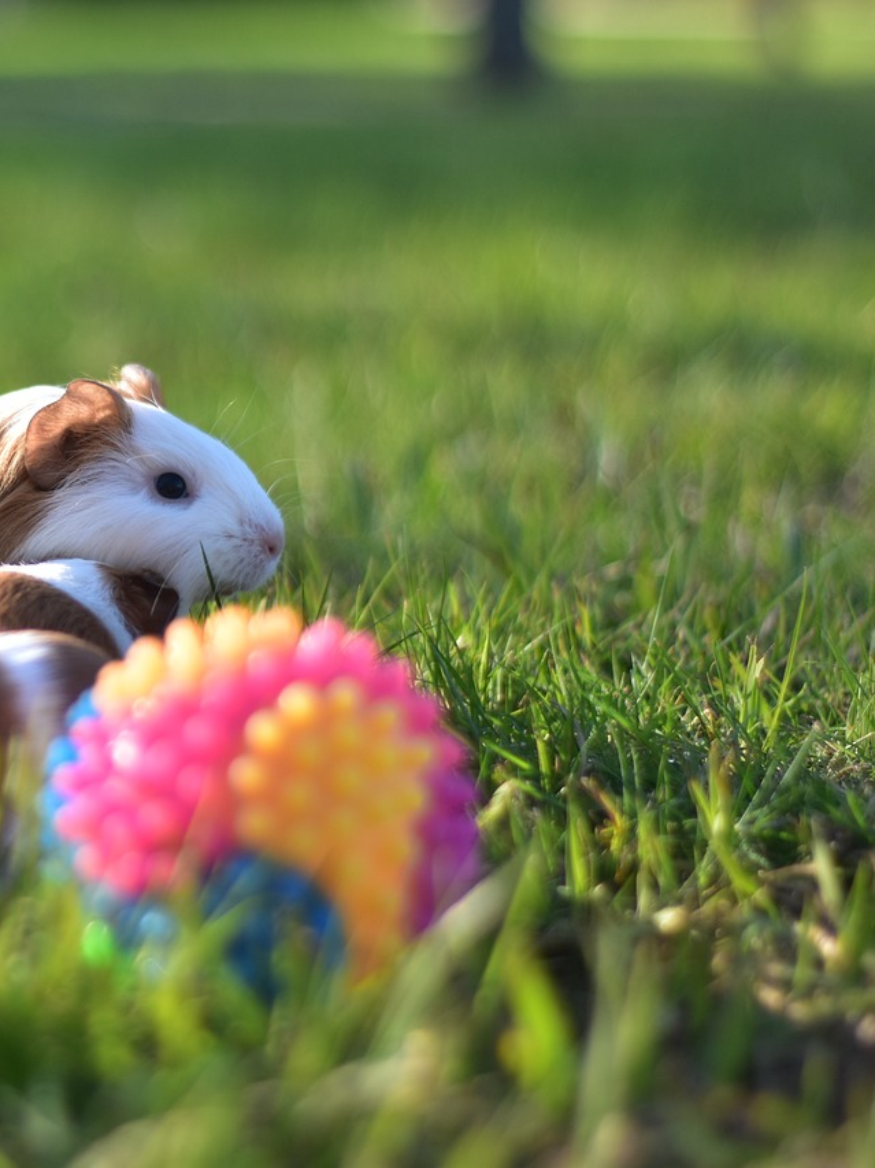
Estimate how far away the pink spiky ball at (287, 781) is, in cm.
94.0
